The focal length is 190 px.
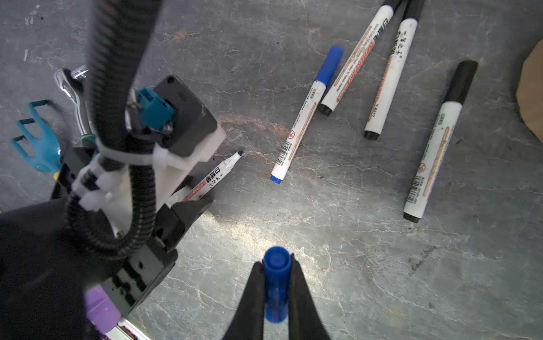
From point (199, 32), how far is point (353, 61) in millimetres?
179

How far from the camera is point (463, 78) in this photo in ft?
0.526

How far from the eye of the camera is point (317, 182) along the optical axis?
7.80 inches

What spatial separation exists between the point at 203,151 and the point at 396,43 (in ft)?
0.618

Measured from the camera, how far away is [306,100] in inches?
7.42

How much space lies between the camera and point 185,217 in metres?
0.164

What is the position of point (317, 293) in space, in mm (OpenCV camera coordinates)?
(45, 128, 200)

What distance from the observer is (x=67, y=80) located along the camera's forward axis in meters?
0.242

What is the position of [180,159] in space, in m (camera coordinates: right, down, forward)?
(-0.056, -0.003, 0.112)

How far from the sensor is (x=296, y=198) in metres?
0.203

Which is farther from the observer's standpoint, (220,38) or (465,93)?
(220,38)

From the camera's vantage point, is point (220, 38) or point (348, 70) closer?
point (348, 70)

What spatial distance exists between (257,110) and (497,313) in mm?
284

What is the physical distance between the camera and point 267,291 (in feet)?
0.278

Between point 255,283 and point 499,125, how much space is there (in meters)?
0.235

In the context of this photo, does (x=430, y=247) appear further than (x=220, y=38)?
No

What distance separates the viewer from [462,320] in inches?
6.81
